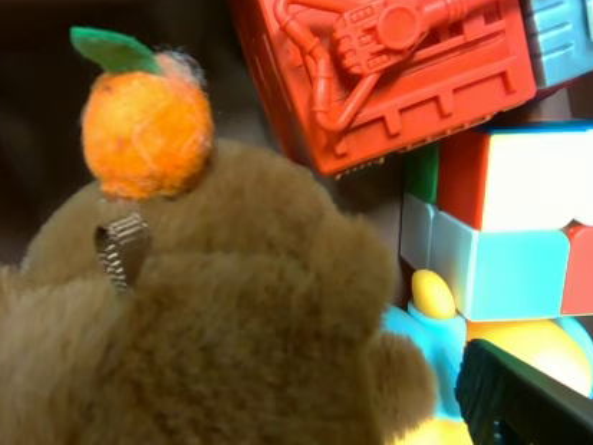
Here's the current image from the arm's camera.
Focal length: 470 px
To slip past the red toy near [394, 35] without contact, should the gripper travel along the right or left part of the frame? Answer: Left
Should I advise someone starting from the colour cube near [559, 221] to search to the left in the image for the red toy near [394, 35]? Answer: Yes
